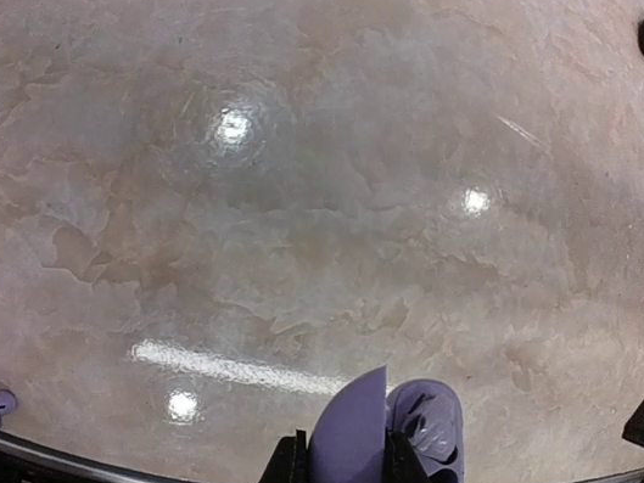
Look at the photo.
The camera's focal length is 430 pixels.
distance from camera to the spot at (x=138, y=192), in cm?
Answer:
Somewhere near 22.3 cm.
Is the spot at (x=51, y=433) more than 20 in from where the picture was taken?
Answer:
no
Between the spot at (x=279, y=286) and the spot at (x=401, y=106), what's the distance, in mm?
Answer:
About 134 mm, straight-line.
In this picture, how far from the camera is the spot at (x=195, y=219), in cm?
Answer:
Estimated at 23.3 cm.
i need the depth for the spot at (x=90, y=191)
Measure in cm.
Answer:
The depth is 21.6 cm.
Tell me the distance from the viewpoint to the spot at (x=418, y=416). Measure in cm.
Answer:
Close to 9.7 cm.
